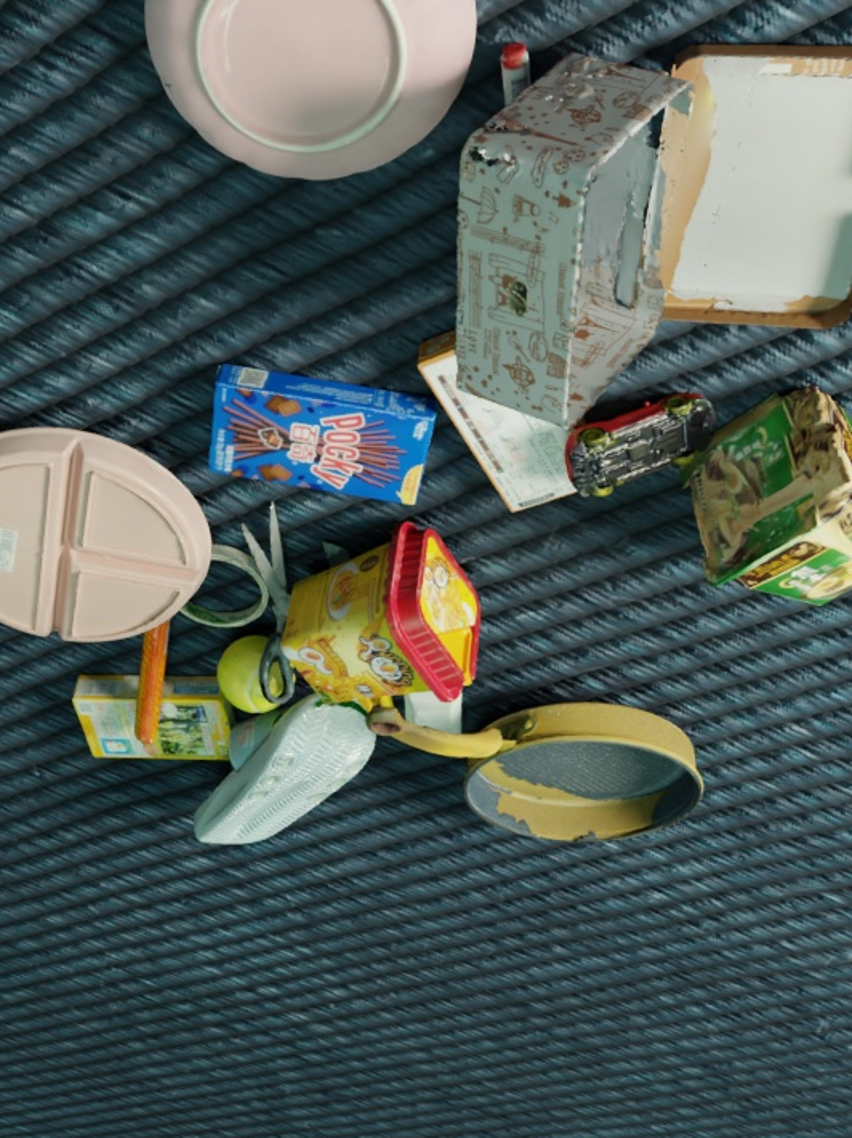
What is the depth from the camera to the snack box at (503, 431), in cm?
101.7
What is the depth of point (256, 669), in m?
1.21
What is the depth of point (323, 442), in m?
1.05
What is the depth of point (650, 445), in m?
0.98
